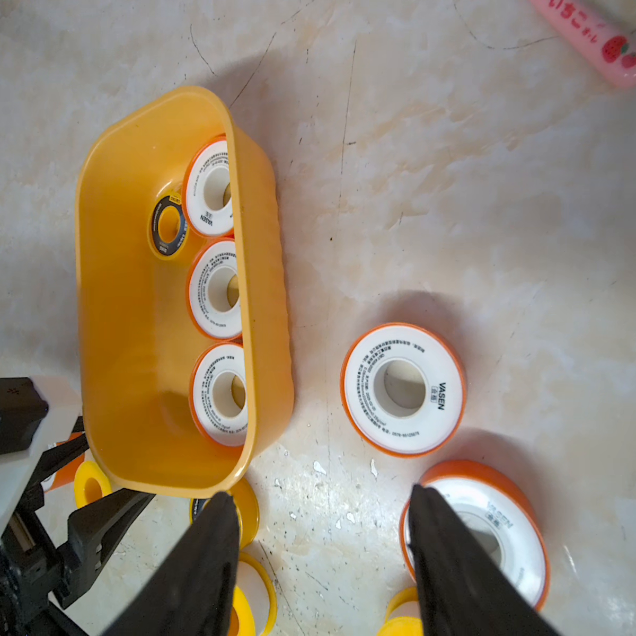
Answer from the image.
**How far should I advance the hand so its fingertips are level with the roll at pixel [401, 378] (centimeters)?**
12.3

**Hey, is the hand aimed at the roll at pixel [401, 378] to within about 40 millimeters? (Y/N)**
N

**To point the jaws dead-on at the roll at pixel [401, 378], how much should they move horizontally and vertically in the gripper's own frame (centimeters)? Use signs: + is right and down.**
[4.8, 5.2]

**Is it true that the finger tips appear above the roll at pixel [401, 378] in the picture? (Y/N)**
N

